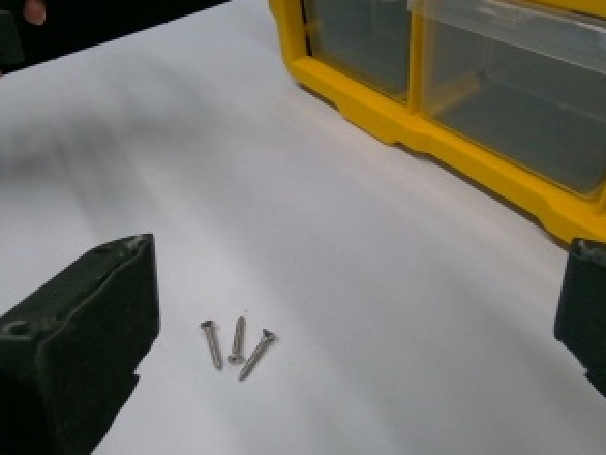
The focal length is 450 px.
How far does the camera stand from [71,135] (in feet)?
1.208

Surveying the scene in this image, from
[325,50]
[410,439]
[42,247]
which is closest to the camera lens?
[410,439]

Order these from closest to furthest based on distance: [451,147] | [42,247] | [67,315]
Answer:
[67,315] → [451,147] → [42,247]

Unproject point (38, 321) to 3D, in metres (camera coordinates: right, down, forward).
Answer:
(-0.036, 0.013, 0.062)

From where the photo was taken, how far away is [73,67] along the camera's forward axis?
464 mm

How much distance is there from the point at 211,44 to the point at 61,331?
45.3 cm

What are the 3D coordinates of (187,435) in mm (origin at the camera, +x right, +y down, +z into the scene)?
(-47, 85, 185)

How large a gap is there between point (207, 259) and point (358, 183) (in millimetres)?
102

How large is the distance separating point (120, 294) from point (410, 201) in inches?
8.14

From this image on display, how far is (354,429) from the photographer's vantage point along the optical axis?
0.177 m

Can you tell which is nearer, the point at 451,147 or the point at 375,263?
the point at 375,263

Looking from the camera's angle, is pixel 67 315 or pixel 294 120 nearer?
pixel 67 315

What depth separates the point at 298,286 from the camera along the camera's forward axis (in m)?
0.230

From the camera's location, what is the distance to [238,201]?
282 mm

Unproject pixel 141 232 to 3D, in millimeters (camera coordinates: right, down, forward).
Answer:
(-98, 3, 276)

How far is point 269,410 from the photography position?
0.613ft

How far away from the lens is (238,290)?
0.234 metres

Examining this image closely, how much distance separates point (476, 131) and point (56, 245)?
25.7cm

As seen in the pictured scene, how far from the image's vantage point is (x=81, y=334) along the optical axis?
66 millimetres

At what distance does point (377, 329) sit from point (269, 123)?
0.636ft

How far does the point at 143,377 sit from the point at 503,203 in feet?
0.672

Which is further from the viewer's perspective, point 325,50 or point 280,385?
point 325,50

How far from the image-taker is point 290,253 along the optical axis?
246mm
